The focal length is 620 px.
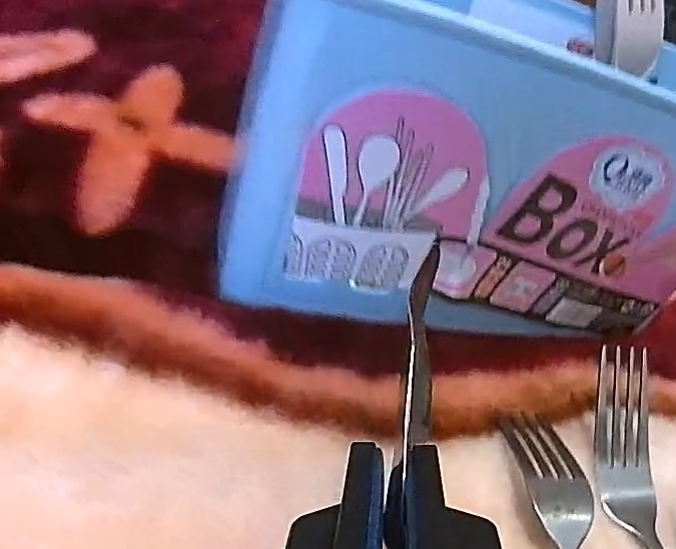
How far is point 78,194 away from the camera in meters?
0.21

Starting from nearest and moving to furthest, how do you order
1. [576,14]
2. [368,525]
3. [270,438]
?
[368,525] → [270,438] → [576,14]

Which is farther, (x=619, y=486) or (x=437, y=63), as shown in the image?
(x=619, y=486)

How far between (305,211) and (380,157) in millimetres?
27

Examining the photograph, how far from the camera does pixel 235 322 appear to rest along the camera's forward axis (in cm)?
18.9

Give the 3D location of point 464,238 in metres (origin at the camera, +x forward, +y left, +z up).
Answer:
(0.185, -0.038, 0.011)

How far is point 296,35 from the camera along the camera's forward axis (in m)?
0.14

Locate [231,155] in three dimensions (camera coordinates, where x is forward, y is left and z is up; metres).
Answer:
(0.248, 0.044, 0.048)

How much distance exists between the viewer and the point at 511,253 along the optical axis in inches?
7.55

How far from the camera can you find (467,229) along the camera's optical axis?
0.598 feet

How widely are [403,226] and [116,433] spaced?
0.10 meters

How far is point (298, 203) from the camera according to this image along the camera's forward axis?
17.4 cm

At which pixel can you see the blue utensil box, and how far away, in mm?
(473,158), 164 mm

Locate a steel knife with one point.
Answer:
(416, 357)

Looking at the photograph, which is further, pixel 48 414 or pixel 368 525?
pixel 48 414

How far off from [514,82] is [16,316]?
153 mm

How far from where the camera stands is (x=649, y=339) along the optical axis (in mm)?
244

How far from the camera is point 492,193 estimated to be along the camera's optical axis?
0.17 metres

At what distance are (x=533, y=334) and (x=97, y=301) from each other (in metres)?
0.15
